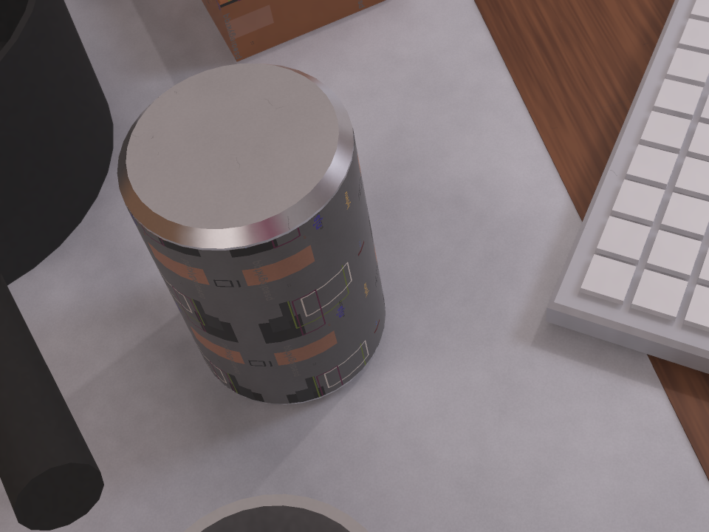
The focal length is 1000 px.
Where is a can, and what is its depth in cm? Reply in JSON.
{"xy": [259, 227], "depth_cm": 28.8}
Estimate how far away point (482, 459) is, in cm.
35.6
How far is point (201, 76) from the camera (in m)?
0.323
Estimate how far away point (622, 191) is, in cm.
39.1
